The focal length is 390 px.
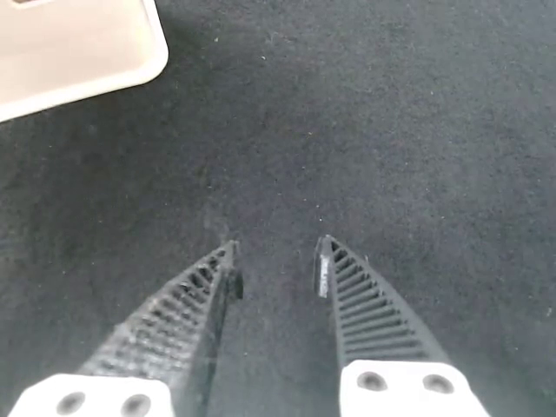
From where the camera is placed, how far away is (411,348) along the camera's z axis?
0.302 ft

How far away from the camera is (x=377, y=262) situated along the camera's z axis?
0.176m

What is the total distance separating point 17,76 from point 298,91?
137 millimetres

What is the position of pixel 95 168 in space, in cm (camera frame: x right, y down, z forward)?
(-8.8, -1.7, 19.6)

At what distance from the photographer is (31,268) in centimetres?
17.8

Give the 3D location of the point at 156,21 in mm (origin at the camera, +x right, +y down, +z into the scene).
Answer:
(-64, -100, 219)

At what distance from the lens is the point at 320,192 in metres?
0.188

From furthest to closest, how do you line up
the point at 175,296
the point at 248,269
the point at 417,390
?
the point at 248,269 → the point at 175,296 → the point at 417,390

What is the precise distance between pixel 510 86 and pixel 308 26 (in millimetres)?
113

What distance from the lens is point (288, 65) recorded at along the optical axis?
0.706 ft

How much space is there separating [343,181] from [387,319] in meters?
0.098

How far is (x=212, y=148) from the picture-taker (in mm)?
198

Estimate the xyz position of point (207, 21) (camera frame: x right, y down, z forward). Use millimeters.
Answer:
(-38, -104, 228)

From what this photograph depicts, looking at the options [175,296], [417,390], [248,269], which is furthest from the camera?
[248,269]

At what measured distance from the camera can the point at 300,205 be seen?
18.6 cm

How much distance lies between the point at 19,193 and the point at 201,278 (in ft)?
0.435

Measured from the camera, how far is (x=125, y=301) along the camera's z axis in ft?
0.565

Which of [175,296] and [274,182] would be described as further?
[274,182]

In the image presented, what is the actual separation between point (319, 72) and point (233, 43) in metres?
0.052

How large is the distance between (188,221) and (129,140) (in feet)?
0.180

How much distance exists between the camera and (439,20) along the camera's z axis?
22.4 centimetres

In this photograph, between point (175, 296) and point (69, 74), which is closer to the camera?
point (175, 296)

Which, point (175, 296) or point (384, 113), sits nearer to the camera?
point (175, 296)
